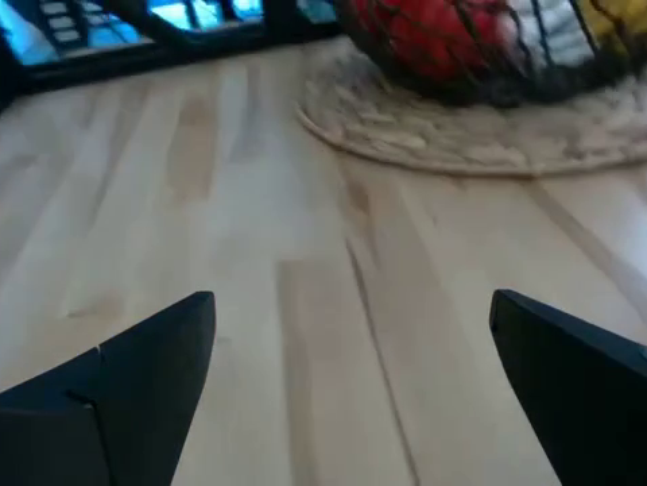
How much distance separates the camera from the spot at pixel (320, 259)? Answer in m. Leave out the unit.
0.25
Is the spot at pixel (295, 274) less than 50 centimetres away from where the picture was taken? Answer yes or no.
yes
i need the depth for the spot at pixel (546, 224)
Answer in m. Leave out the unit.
0.25
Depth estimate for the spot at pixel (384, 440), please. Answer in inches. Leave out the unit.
7
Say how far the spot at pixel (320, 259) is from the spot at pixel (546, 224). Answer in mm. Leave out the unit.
131
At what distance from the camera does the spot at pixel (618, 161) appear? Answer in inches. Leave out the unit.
11
